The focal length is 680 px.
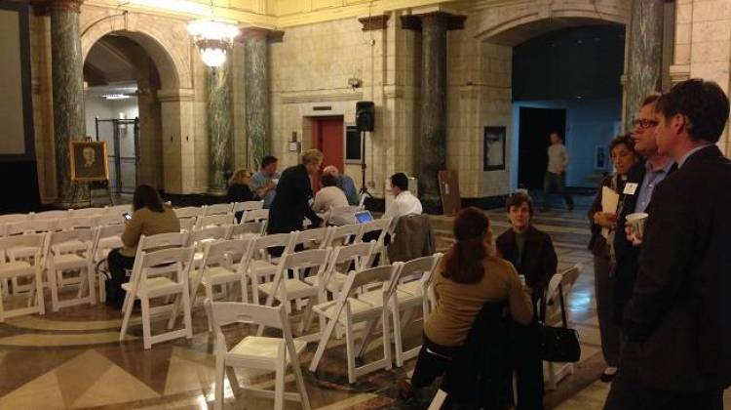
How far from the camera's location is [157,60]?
546 inches

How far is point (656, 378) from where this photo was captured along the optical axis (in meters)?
1.99

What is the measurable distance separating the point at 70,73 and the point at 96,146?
1.27 metres

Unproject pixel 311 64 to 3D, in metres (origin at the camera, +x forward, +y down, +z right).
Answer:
(14.15, -2.89, -1.12)

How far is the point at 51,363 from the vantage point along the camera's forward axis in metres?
4.63

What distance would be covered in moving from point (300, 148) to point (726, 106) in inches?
492

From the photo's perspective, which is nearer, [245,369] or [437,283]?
[437,283]

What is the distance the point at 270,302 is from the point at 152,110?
11646 millimetres

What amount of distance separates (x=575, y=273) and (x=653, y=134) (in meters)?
1.34

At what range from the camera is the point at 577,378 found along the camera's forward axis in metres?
4.28

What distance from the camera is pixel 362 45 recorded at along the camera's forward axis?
522 inches

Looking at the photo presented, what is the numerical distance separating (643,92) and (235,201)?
5.67 m

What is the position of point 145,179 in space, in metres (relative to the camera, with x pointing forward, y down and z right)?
(15.62, -0.59, -5.02)

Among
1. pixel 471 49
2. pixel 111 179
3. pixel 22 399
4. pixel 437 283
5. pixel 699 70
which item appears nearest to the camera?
pixel 437 283

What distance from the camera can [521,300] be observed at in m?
3.18

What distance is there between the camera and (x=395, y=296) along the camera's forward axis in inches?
172

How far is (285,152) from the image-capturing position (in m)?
14.6

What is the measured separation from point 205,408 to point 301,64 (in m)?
11.3

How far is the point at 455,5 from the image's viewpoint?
12445 mm

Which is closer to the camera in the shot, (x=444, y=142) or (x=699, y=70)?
(x=699, y=70)

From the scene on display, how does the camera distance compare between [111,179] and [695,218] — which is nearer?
[695,218]

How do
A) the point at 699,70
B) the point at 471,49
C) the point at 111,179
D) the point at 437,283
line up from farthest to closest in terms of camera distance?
the point at 111,179 → the point at 471,49 → the point at 699,70 → the point at 437,283

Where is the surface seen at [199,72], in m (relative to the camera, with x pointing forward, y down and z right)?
(14.00, -2.70, -3.40)
